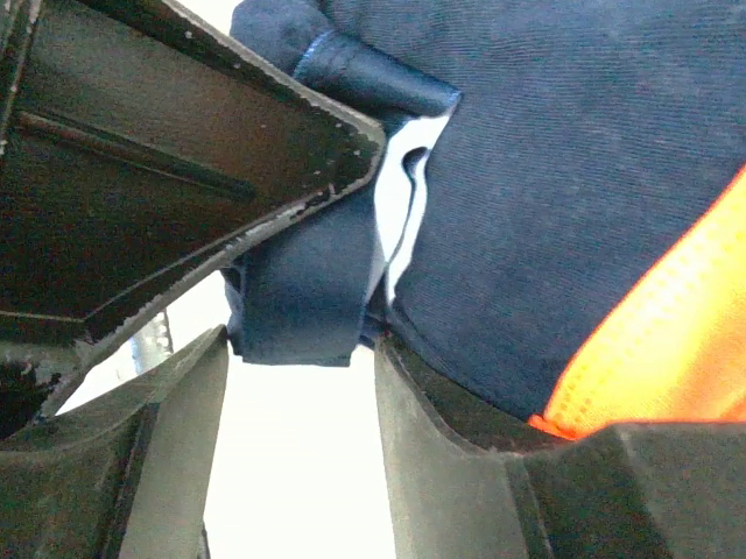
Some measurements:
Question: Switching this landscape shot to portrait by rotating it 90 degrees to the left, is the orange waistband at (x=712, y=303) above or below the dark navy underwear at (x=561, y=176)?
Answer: above

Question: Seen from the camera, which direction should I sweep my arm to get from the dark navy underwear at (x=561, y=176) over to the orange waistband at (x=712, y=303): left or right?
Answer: right

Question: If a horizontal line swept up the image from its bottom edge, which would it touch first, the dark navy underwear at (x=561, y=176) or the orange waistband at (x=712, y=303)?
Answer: the orange waistband

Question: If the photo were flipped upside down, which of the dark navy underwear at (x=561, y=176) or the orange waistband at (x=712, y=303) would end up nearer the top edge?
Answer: the orange waistband

